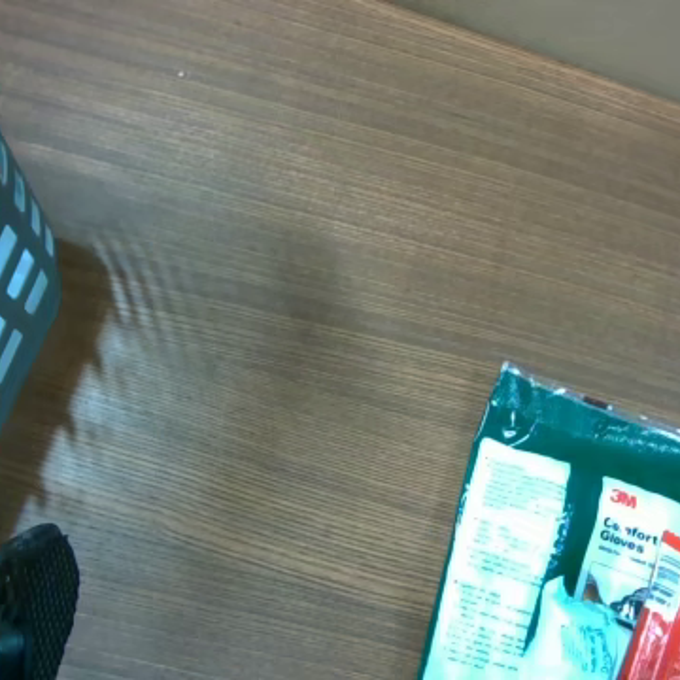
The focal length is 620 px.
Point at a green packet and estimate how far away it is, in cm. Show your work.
Location: (586, 475)
Edge pixels: (458, 519), (652, 568)
Apparent size = √((652 − 458)² + (568 − 519)²) = 200 px
Physical size ≈ 11.1 cm
Depth = focal length × physical size ÷ apparent size = 620 × 11.1 ÷ 200 = 34.4 cm
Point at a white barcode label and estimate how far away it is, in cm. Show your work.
Location: (669, 578)
Edge pixels: (661, 614), (676, 552)
Apparent size = √((676 − 661)² + (614 − 552)²) = 64 px
Physical size ≈ 3.4 cm
Depth = focal length × physical size ÷ apparent size = 620 × 3.4 ÷ 64 = 32.9 cm
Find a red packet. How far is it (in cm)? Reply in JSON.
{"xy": [669, 620], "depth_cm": 32.8}
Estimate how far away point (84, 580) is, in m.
0.092
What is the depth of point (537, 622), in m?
0.317
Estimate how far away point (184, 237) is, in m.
0.366
